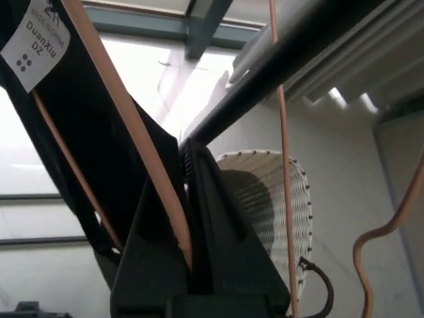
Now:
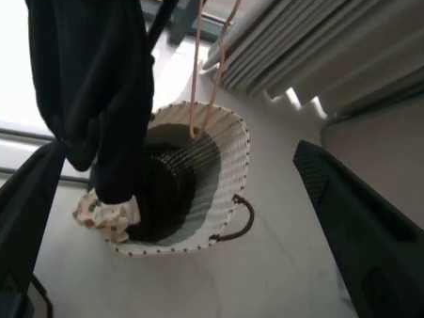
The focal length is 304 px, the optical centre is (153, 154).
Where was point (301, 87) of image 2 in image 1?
[346, 86]
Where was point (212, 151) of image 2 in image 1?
[259, 191]
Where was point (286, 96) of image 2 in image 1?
[328, 96]
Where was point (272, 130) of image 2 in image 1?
[317, 139]
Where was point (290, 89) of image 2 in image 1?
[334, 89]
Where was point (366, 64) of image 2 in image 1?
out of view
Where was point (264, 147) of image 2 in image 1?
[312, 160]
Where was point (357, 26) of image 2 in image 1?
[420, 13]
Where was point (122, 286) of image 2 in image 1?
out of view
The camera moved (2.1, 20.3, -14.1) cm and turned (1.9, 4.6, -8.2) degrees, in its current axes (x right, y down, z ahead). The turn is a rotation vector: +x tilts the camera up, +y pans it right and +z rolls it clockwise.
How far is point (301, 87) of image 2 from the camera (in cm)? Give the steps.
In image 1: (346, 86)
Lens distortion: small
Without the rotation = (346, 86) rotated by (-1.9, -4.6, 8.2) degrees = (319, 124)
Disparity in y = 124 − 87 = 37 px
Pixels from centre = 124 − 154 = -30 px
Depth = (focal length × move down − pixels from centre × move ahead) ÷ disparity = (304 × 20.3 − (-30) × (-14.1)) ÷ 37 = (6171.2 − 423) ÷ 37 = 5748.2 ÷ 37 = 155.4 cm
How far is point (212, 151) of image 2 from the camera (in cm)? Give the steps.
In image 1: (259, 191)
Lens distortion: small
Without the rotation = (259, 191) rotated by (-1.9, -4.6, 8.2) degrees = (226, 213)
Disparity in y = 213 − 151 = 62 px
Pixels from centre = 213 − 154 = 59 px
Depth = (focal length × move down − pixels from centre × move ahead) ÷ disparity = (304 × 20.3 − 59 × (-14.1)) ÷ 62 = (6171.2 − (-831.9)) ÷ 62 = 7003.1 ÷ 62 = 113.0 cm
